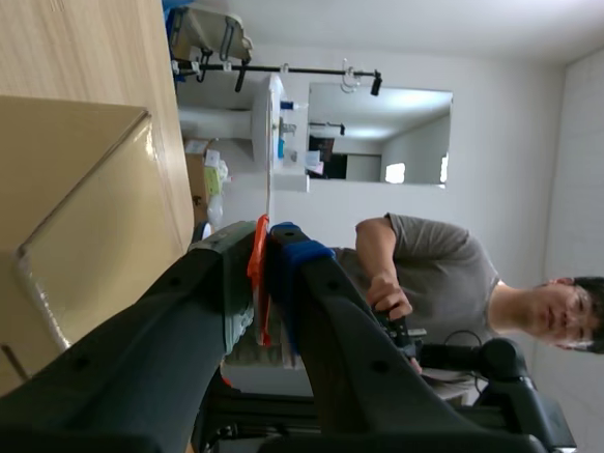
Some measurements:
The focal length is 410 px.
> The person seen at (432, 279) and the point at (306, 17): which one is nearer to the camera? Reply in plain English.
The person seen at (432, 279) is closer to the camera.
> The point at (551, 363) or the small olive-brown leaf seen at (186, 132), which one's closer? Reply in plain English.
I don't see any small olive-brown leaf in this image.
